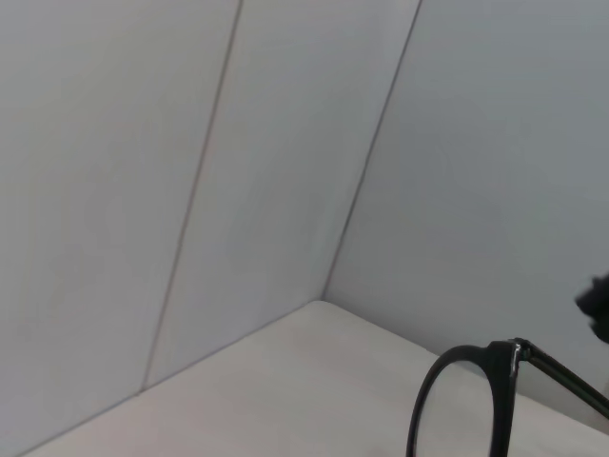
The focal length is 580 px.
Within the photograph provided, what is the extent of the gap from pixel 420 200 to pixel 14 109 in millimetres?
588

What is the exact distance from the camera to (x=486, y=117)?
2.448 feet

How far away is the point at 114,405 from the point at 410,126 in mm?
514

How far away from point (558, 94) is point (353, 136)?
25.2 cm

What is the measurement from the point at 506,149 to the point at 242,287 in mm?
388

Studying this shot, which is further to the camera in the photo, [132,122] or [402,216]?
[402,216]

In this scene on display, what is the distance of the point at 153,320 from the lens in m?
0.478

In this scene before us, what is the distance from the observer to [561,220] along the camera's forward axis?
730 mm

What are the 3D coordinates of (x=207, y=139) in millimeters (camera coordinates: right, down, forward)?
(-69, -71, 446)

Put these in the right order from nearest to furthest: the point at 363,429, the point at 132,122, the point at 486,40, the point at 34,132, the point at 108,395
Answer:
the point at 34,132 → the point at 132,122 → the point at 108,395 → the point at 363,429 → the point at 486,40

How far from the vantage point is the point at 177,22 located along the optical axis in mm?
367

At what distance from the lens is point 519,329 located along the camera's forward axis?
2.509 ft

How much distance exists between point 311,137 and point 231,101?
173 millimetres

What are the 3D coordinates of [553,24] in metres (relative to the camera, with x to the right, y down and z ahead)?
(0.307, -0.249, 0.705)

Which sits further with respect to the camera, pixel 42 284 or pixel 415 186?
pixel 415 186

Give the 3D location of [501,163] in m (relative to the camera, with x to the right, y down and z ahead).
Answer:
(0.261, -0.087, 0.747)

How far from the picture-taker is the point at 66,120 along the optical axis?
1.056 feet

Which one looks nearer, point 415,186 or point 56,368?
point 56,368

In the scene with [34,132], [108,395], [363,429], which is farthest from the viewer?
[363,429]

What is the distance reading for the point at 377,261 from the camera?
2.718 ft

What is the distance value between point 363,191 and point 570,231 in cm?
26.8

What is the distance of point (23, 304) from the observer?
34.7 cm

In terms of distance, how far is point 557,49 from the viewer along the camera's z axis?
0.707m
